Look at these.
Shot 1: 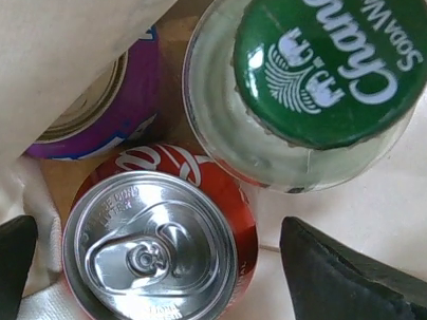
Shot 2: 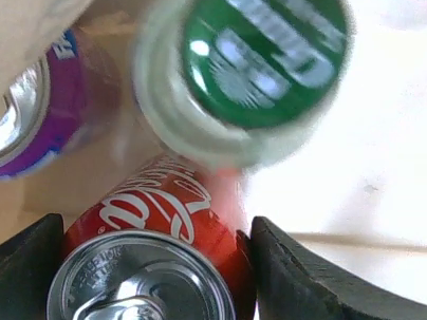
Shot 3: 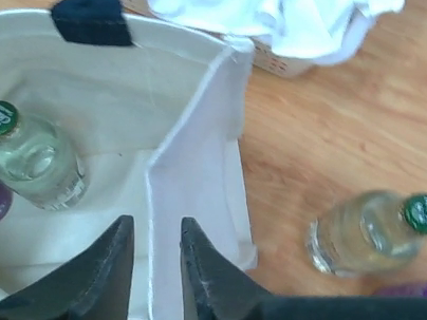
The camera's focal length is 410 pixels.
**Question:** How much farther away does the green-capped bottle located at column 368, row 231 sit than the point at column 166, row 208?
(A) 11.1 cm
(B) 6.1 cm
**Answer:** A

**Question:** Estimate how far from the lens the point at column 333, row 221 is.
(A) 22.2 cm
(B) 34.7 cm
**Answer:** B

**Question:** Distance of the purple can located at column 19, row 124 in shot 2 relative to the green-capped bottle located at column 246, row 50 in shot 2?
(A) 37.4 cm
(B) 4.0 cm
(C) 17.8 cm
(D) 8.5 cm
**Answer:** D

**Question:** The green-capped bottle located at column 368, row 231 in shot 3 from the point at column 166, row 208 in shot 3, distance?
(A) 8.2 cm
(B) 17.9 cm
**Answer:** B

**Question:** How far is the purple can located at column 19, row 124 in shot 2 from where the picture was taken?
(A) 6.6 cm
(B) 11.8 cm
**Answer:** B

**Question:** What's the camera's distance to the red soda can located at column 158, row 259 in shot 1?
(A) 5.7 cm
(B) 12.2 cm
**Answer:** B

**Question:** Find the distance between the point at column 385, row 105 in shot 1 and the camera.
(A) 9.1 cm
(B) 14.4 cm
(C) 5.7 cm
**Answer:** C

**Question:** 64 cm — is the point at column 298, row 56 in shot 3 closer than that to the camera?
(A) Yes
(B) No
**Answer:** A

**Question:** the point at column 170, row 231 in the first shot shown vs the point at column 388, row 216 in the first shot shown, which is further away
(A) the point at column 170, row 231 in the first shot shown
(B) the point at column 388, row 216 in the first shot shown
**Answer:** B

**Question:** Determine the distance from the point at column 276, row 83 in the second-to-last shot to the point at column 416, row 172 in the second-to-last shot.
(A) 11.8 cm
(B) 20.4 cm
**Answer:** B

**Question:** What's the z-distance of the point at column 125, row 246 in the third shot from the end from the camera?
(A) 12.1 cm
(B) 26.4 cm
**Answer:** A

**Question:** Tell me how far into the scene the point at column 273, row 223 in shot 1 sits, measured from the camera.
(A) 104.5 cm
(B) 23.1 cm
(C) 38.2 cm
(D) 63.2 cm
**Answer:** B

